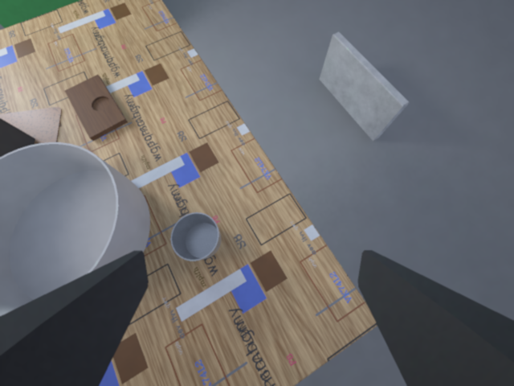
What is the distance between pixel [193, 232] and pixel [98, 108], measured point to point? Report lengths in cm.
34
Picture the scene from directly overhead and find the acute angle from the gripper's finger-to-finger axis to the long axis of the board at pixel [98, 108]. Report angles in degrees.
55
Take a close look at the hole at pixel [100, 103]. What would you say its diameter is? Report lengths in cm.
4
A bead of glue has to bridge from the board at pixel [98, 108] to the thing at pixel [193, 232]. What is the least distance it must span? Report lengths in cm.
27
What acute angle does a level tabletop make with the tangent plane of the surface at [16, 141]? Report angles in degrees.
90
